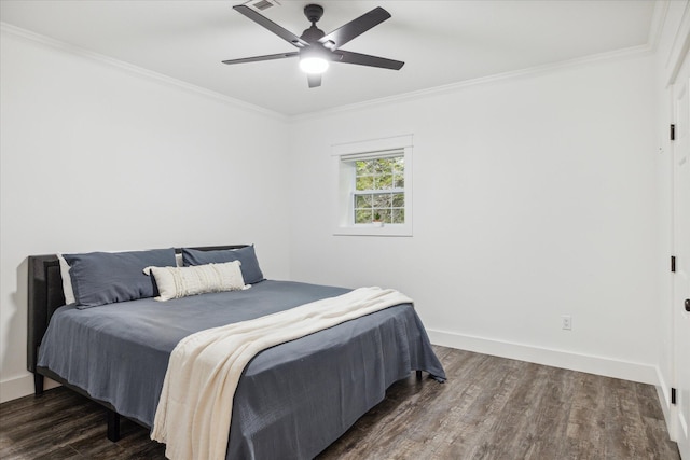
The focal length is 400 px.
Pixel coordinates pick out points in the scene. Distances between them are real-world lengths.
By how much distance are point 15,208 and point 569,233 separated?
14.1 ft

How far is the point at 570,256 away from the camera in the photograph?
338cm

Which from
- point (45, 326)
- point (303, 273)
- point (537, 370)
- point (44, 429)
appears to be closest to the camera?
point (44, 429)

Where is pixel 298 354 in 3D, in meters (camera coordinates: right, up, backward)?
(-0.23, -0.62, -1.98)

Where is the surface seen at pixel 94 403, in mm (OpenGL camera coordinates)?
(-1737, -1203, -2754)

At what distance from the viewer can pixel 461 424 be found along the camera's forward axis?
2422 millimetres

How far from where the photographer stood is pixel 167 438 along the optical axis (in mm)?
1840

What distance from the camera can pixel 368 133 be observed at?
4.55 metres

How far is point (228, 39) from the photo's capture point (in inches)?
117

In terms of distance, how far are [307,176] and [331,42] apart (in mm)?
2676

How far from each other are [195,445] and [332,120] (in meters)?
3.89

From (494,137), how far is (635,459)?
105 inches

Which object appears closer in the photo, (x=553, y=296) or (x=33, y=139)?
(x=33, y=139)

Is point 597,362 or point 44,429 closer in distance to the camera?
point 44,429

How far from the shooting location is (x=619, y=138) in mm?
3180

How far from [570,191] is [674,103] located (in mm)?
1113

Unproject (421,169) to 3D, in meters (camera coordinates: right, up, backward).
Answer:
(0.80, 0.63, -4.17)

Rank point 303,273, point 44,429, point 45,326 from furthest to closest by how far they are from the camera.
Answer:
point 303,273
point 45,326
point 44,429

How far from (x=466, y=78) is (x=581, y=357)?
2670 mm

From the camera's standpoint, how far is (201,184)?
4.16 meters

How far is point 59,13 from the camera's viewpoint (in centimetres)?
262

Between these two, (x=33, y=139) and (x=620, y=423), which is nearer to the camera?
(x=620, y=423)

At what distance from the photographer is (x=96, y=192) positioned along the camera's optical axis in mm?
3293
